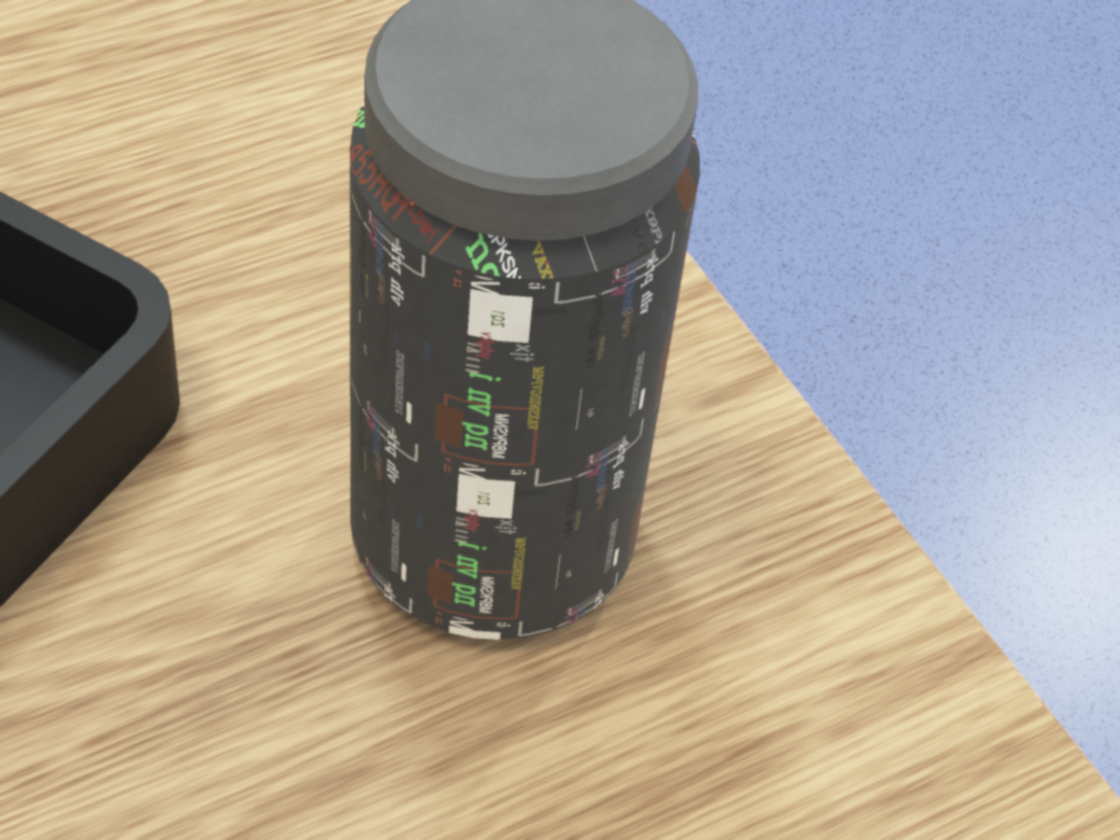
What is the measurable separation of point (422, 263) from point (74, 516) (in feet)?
0.452

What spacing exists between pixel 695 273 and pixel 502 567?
134mm

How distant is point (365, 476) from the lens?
44.1cm

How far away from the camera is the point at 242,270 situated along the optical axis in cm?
53.1

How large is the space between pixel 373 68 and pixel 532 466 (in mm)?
86

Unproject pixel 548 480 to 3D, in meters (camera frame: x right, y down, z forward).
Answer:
(-0.002, 0.012, 0.417)

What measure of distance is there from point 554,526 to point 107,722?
105mm

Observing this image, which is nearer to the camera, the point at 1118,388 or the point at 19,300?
the point at 19,300

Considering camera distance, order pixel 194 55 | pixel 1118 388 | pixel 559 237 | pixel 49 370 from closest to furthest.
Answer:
1. pixel 559 237
2. pixel 49 370
3. pixel 194 55
4. pixel 1118 388

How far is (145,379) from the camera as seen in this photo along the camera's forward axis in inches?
18.61

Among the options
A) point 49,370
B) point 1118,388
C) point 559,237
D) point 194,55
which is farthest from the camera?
point 1118,388

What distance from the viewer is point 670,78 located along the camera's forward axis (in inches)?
14.86

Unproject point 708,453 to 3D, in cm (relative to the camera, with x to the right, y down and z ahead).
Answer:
(3.6, 0.8, 50.4)

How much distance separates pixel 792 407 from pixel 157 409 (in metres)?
0.153

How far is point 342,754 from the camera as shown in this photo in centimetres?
44.4

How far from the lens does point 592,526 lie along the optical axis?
1.434 ft

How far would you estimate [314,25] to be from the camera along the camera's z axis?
1.946 ft

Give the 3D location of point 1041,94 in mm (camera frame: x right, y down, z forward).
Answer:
(356, -241, 1553)

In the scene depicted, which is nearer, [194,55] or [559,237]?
[559,237]

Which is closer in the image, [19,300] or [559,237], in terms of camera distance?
[559,237]

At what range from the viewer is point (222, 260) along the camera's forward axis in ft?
1.746

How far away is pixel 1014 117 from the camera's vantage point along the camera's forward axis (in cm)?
153.5

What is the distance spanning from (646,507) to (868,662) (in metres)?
0.064
